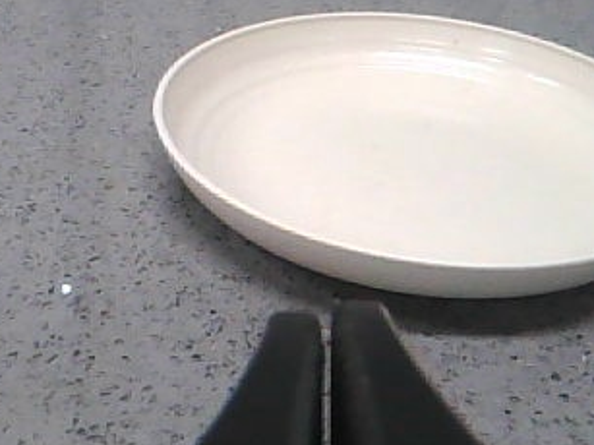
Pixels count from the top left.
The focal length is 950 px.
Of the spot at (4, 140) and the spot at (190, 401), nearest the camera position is the spot at (190, 401).
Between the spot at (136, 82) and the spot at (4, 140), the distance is 71 millimeters.
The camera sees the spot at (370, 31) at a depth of 425 millimeters.
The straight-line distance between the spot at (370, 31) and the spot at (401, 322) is 180 millimeters.
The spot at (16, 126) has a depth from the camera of 378 millimeters.
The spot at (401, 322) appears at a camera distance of 287 millimeters.
